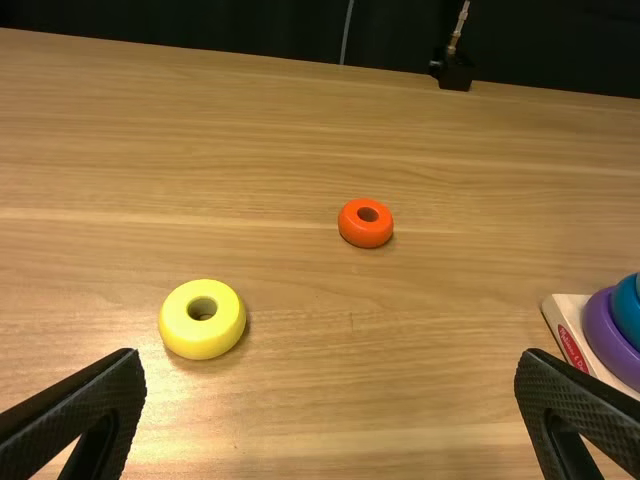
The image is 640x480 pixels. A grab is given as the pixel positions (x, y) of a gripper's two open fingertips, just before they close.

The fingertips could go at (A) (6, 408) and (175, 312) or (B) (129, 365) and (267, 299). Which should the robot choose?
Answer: B

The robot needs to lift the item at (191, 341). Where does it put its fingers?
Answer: [[140, 339], [263, 315]]

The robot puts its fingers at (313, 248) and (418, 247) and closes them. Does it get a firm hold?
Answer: No

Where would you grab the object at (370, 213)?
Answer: [[324, 218], [402, 240]]

